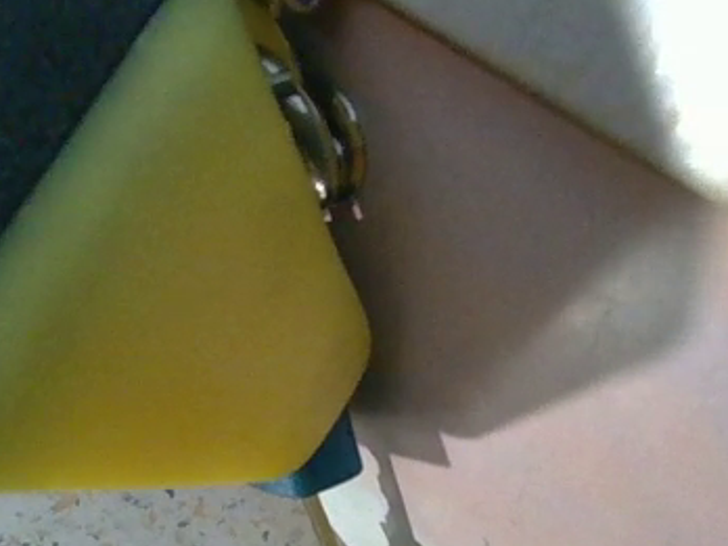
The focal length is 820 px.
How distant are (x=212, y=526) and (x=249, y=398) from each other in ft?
0.374

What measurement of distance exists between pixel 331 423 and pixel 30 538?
12.3 cm

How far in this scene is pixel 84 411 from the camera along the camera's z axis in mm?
50

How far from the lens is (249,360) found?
6.1 cm

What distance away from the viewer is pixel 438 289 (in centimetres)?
6.9

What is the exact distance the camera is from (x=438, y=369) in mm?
74

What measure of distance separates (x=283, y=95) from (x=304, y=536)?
0.117 metres

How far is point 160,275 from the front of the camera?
5.1 centimetres

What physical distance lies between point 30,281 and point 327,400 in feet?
0.108

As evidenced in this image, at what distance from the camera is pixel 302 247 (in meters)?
0.062

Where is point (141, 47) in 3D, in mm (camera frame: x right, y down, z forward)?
(-13, -13, 48)

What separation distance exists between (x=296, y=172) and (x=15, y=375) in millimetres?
24

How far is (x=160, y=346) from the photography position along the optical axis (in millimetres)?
53

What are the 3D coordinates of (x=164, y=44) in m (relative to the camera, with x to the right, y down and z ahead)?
(-0.012, -0.013, 0.049)

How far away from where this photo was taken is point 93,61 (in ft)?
0.154

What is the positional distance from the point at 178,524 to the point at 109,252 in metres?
0.133

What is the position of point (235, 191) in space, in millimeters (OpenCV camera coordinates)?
(-8, -5, 54)

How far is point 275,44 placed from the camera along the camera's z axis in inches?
2.73
